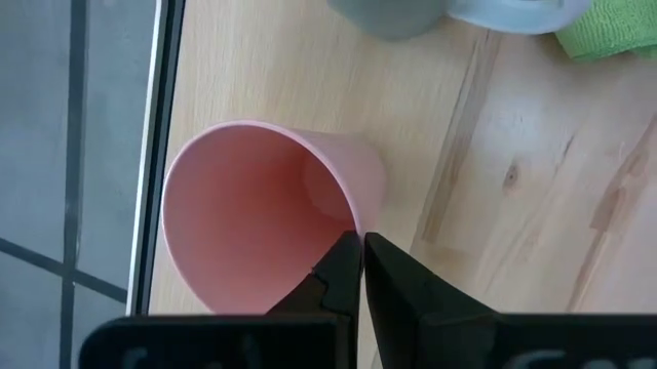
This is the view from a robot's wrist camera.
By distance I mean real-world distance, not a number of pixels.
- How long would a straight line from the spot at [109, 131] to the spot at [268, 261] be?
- 1.559 m
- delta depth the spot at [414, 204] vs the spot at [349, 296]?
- 0.183 m
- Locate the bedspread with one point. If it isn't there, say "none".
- none
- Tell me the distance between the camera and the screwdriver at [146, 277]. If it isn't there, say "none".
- none
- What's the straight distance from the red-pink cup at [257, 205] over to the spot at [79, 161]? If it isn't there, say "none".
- 1.702 m
